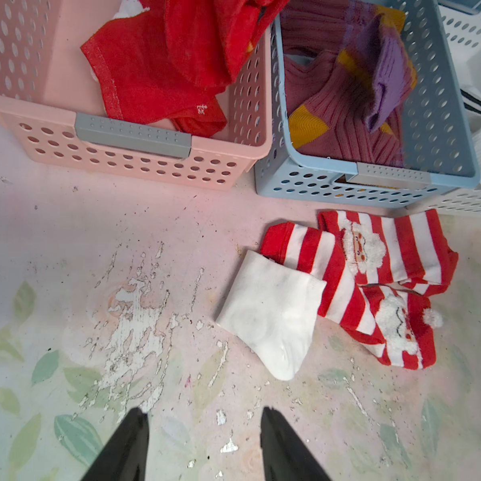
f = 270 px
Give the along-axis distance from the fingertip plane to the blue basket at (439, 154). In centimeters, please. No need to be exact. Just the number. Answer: 25
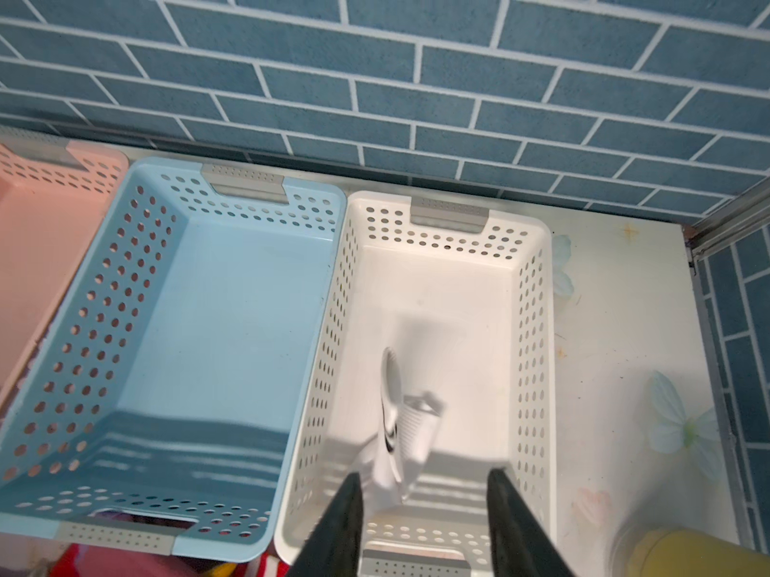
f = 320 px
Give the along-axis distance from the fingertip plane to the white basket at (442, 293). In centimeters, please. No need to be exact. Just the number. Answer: 29
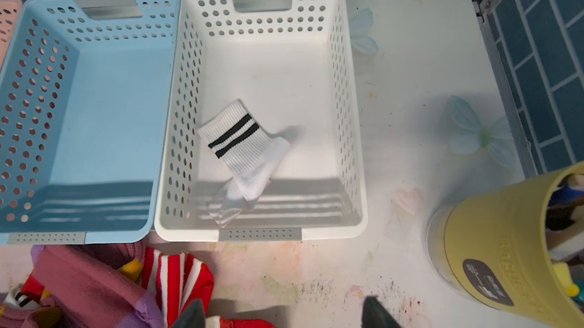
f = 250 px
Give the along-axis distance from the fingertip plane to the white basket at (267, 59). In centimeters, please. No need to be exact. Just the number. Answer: 36
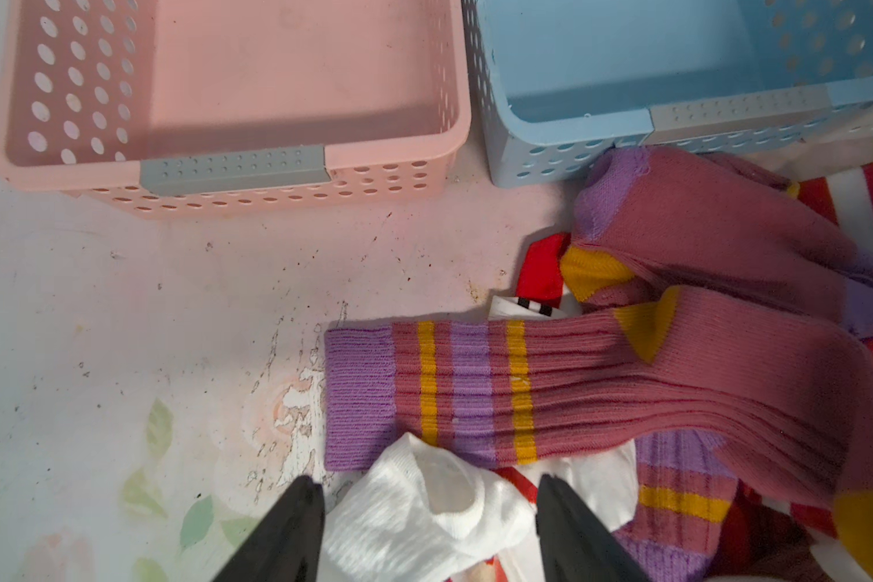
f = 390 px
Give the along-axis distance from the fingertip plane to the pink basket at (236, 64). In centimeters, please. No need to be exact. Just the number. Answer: 23
